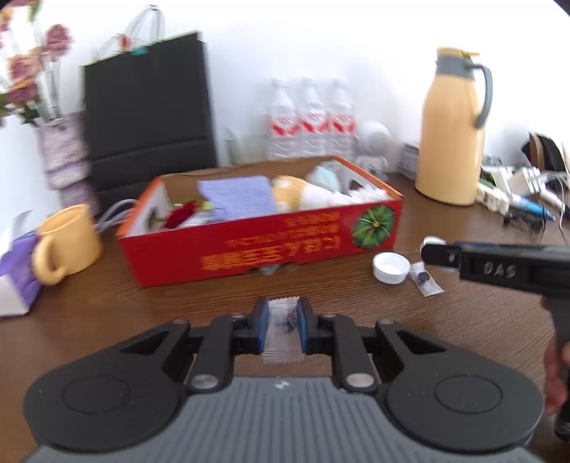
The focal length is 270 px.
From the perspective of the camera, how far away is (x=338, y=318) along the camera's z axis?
9.9cm

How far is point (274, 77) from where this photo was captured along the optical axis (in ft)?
1.61

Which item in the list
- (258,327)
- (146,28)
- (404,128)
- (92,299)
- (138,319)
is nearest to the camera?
(258,327)

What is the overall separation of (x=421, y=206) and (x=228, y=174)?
0.35 meters

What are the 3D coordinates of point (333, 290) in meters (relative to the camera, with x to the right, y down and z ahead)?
(0.053, 0.054, 0.271)

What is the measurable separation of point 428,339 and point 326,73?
58.3cm

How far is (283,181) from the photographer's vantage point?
1.279ft

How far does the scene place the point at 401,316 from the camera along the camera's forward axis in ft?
0.75

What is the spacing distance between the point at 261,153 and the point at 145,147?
0.24 metres

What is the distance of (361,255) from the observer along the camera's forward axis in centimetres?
32.0

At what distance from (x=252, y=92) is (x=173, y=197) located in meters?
0.28

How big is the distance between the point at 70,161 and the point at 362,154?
0.63 metres

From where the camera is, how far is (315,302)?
0.26 meters

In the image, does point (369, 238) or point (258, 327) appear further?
point (369, 238)

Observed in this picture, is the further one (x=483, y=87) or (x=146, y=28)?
(x=483, y=87)

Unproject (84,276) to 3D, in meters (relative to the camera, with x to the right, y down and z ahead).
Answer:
(-0.283, 0.055, 0.300)

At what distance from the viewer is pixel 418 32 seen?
17.92 inches

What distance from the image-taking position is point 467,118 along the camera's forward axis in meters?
0.36

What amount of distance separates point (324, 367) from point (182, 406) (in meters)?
0.16

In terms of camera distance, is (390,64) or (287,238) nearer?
(287,238)

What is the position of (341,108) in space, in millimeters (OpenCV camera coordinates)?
(123, -273, 504)

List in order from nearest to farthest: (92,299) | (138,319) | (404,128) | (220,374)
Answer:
(220,374) < (138,319) < (92,299) < (404,128)

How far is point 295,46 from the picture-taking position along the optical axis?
46.1 cm
